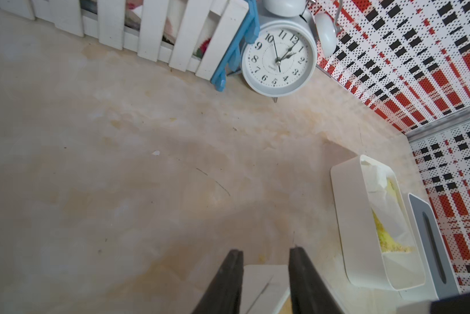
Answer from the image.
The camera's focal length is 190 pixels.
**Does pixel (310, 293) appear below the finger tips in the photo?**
yes

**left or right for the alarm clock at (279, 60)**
right

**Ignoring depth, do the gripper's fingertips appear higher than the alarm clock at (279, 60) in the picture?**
no

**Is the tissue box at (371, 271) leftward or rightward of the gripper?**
right

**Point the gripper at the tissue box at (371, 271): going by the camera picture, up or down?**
down

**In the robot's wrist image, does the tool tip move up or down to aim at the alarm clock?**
up

